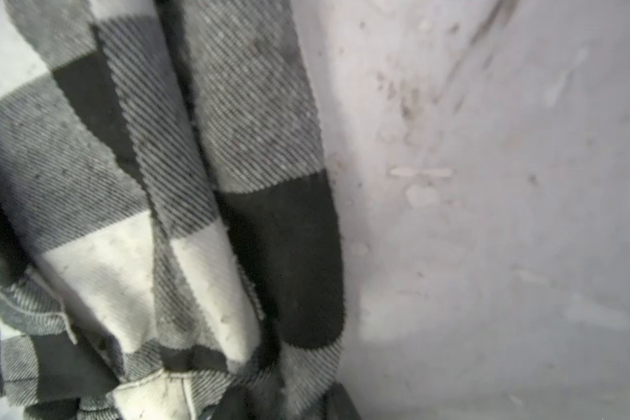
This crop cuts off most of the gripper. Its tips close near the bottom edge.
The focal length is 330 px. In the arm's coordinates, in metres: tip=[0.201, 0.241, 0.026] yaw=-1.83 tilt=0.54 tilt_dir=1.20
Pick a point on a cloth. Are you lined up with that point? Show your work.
Cloth: at (65, 80)
Where the gripper would land: (277, 402)
Error right in the image ≈ -0.040 m
Error up in the image ≈ 0.080 m
Image right, in the arm's axes = (cos(yaw), sin(yaw)) = (cos(-1.83), sin(-1.83)) = (-0.256, -0.967)
Image up, in the arm's axes = (-sin(yaw), cos(yaw)) = (0.967, -0.256)
Move = error right * image right + error up * image up = -0.040 * (-0.256, -0.967) + 0.080 * (0.967, -0.256) = (0.088, 0.018) m
Target = tip + move = (0.201, 0.241) + (0.088, 0.018) = (0.289, 0.259) m
Length of the move = sqrt(0.088^2 + 0.018^2) = 0.090 m
Lined up (within 0.02 m)? 0.090 >= 0.02, so no
